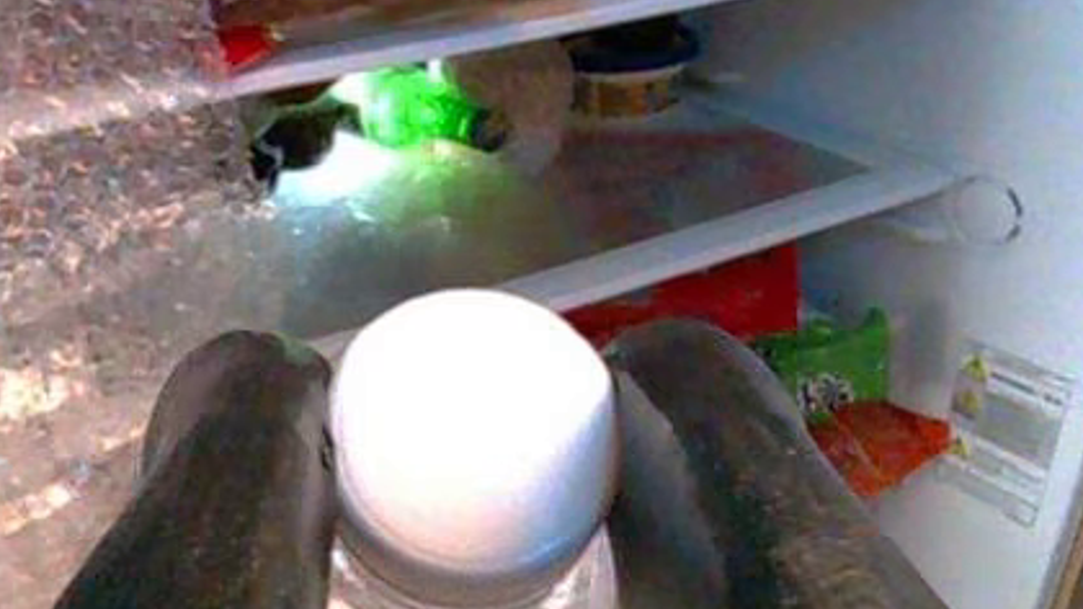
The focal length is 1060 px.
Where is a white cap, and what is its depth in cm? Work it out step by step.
Position in the image: (473, 401)
Edge pixels: (474, 292), (474, 602)
Size in the image = 602 - 292 = 310 px
Physical size ≈ 2.7 cm
Distance = focal length × physical size / size in the image = 1060 × 2.7 / 310 = 9.2 cm
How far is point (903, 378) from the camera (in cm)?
73.7
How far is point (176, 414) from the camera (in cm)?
8.6
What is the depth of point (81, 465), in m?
0.347
